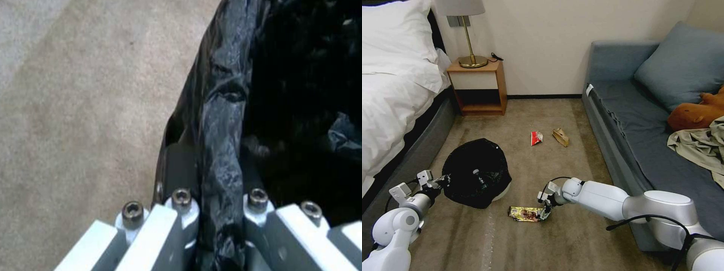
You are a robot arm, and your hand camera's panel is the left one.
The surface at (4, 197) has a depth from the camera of 35.7 cm.
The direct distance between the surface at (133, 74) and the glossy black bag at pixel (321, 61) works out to 47.7 cm.
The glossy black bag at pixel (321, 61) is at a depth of 18.6 cm.
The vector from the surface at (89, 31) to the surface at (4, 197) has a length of 35.7 cm.
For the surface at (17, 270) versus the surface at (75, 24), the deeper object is the surface at (75, 24).
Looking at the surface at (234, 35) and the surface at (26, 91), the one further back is the surface at (26, 91).
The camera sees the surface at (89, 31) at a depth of 59.8 cm.
